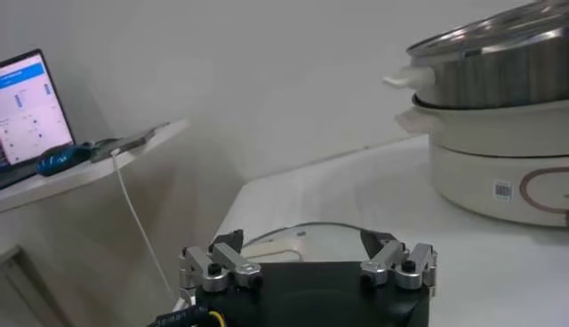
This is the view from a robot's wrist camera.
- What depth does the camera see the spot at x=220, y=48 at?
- 68.5 centimeters
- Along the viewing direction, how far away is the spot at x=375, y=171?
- 59.6 centimeters
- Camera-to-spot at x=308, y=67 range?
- 67.8 centimeters
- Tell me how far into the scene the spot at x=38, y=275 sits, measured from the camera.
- 103.7 centimeters
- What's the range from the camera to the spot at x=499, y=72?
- 27.6 centimeters
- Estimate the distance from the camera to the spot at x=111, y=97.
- 75.8 centimeters
